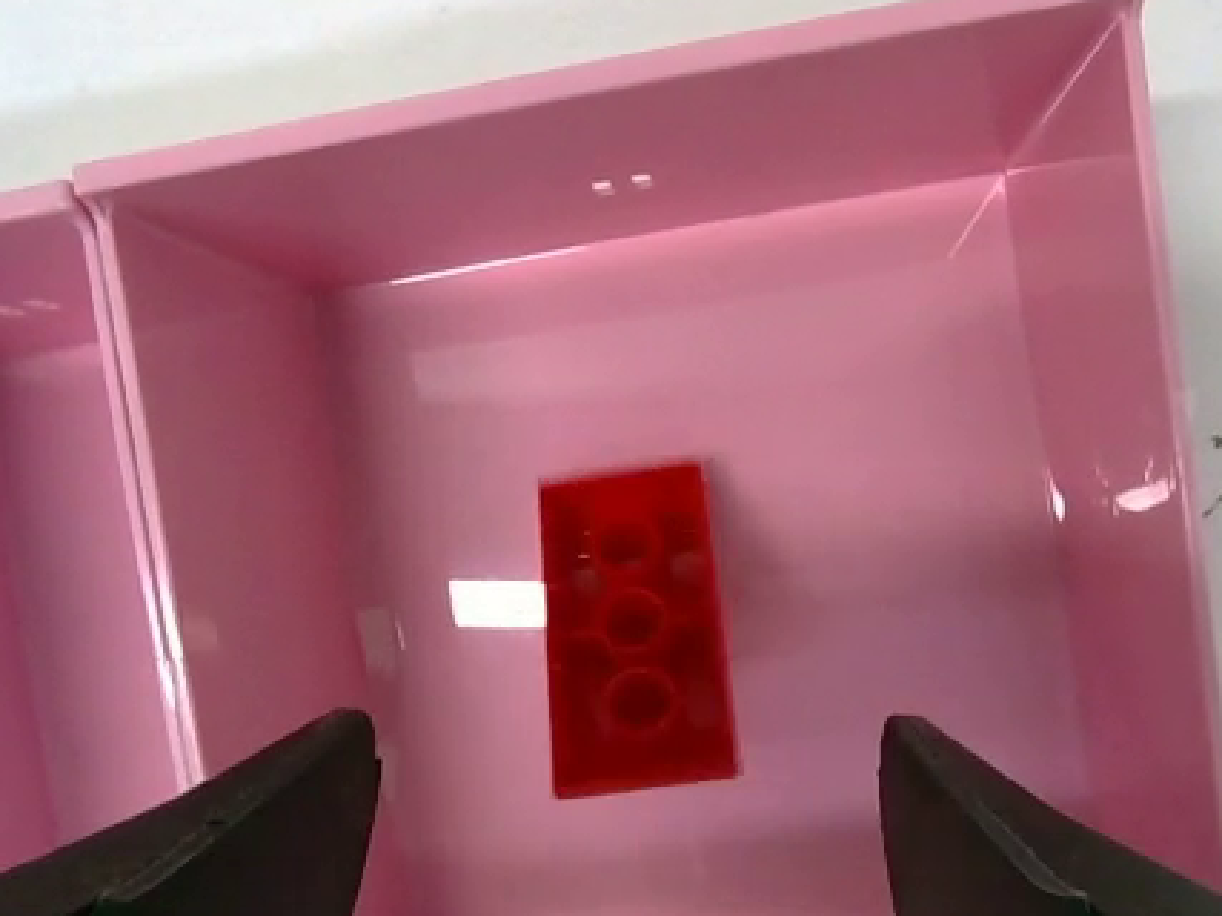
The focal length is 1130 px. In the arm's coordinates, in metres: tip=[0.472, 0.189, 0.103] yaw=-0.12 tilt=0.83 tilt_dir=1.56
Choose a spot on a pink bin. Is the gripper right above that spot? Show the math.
Pink bin: at (585, 176)
Where the gripper would land: (673, 686)
Gap right in the image ≈ -0.012 m
Gap up in the image ≈ 0.085 m
Image right, in the arm's axes = (cos(yaw), sin(yaw)) = (cos(-0.12), sin(-0.12)) = (0.993, -0.120)
Image up, in the arm's axes = (-sin(yaw), cos(yaw)) = (0.120, 0.993)
Move = gap right · image right + gap up · image up = -0.012 · (0.993, -0.120) + 0.085 · (0.120, 0.993) = (-0.002, 0.086) m
New position = tip + move = (0.472, 0.189) + (-0.002, 0.086) = (0.470, 0.275) m
Length of the move = √((-0.002)² + 0.086²) = 0.086 m
Lined up (within 0.02 m)? 0.086 ≥ 0.02, so no
